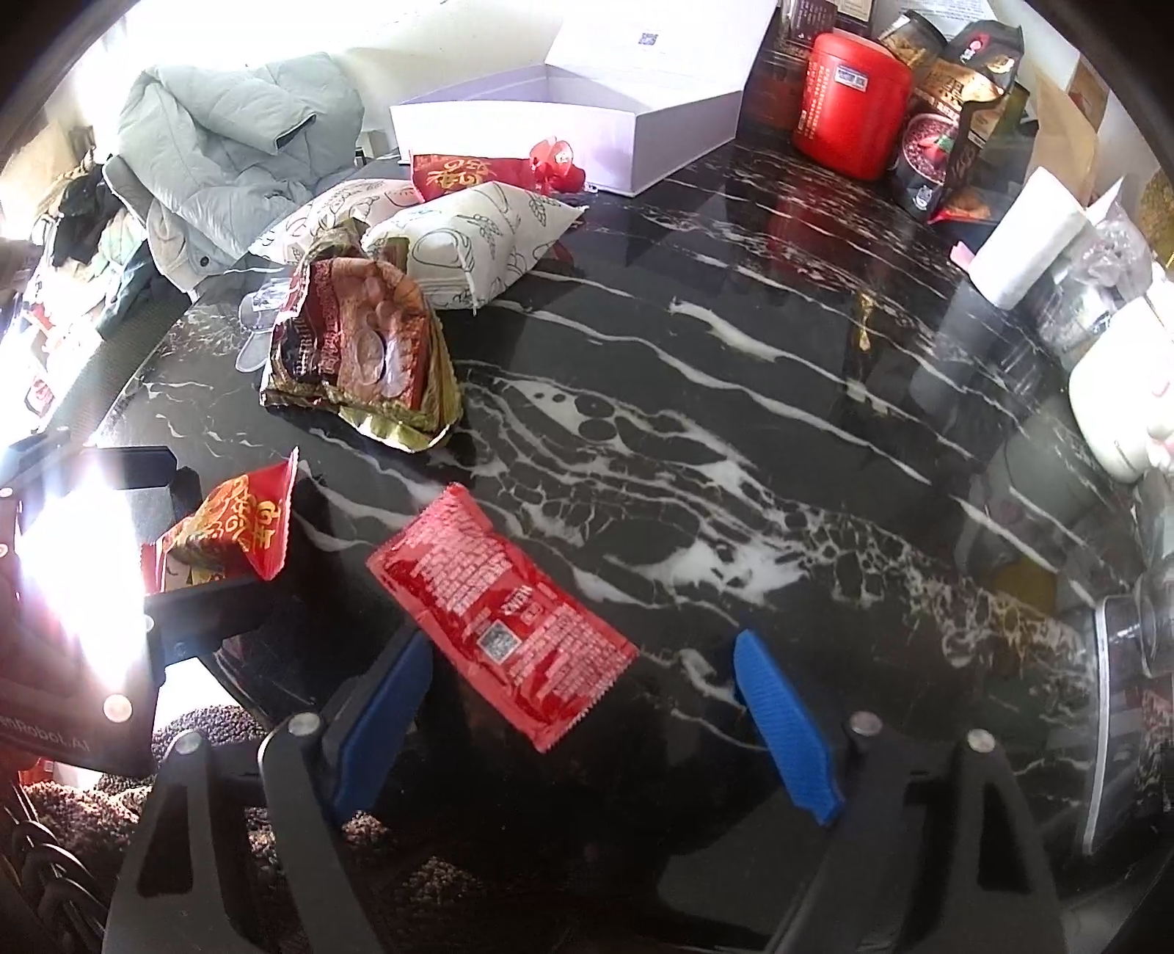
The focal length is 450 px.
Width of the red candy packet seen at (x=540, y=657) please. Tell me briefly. Looks like 1.5 inches.
